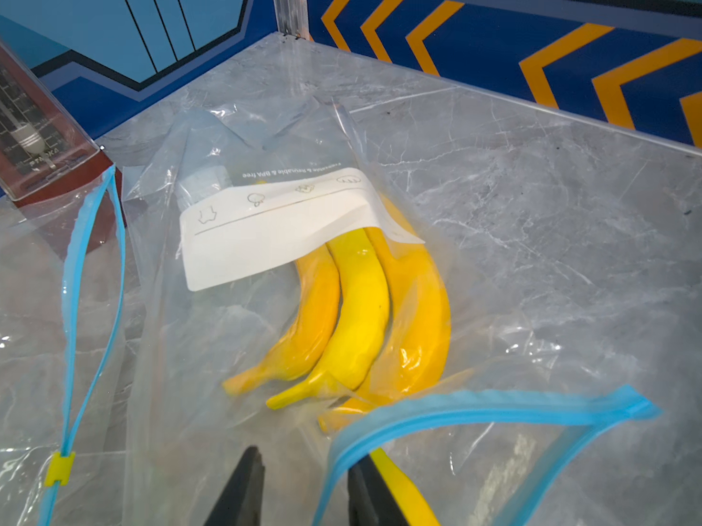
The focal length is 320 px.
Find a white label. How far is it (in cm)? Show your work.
Pixel: (255, 227)
Edges: (287, 181), (303, 255)
Span in the image = √((303 - 287)² + (255 - 181)²) = 76 px
Actual span ≈ 4.9 cm
Distance from the camera = focal length · actual span / span in the image = 320 · 4.9 / 76 = 20.6 cm
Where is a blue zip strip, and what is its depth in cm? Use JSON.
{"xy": [576, 408], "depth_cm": 19.6}
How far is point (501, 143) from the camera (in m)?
0.334
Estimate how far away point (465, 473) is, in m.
0.185
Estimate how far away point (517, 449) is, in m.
0.189
